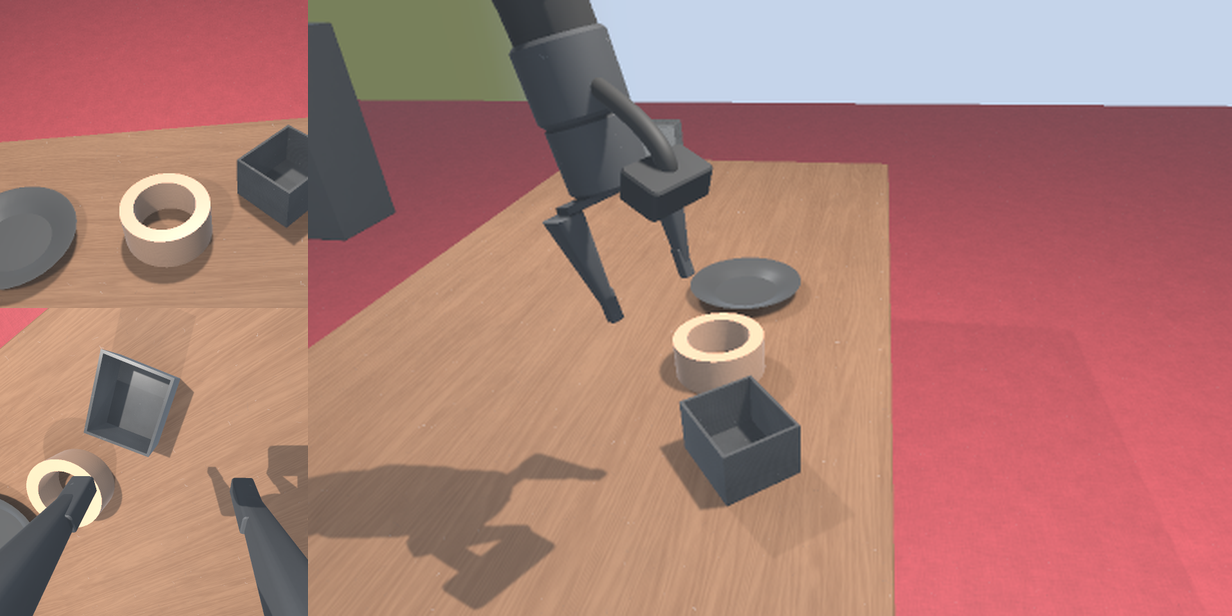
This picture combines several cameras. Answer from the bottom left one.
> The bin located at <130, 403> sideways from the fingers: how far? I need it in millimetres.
66 to the left
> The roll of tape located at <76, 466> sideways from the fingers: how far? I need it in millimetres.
135 to the left
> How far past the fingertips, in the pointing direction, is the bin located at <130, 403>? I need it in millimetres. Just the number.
217
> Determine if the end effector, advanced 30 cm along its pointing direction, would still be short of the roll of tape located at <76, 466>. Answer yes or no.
No.
